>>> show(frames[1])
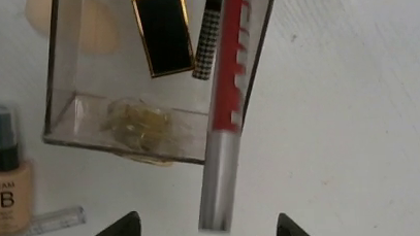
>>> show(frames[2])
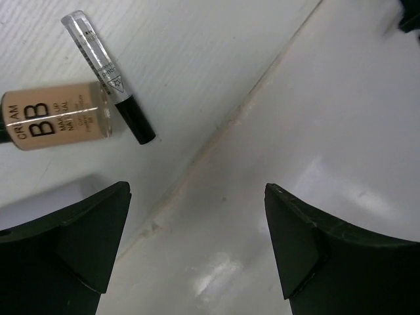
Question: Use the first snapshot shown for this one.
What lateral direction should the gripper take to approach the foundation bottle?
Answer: left

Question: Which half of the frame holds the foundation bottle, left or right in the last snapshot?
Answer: left

